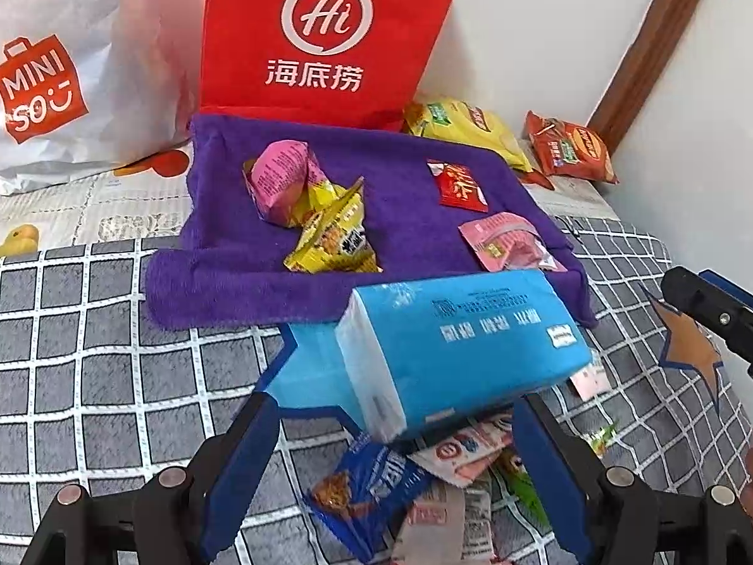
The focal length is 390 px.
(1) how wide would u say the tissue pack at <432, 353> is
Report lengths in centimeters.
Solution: 8.5 centimeters
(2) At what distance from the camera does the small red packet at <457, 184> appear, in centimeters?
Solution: It's about 39.2 centimeters away.
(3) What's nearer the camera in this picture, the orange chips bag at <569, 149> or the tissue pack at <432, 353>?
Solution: Going with the tissue pack.
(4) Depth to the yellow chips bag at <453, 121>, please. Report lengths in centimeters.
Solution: Estimated at 45.2 centimeters.
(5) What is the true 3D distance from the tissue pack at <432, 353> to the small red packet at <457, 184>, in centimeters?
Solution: I'd say 23.9 centimeters.
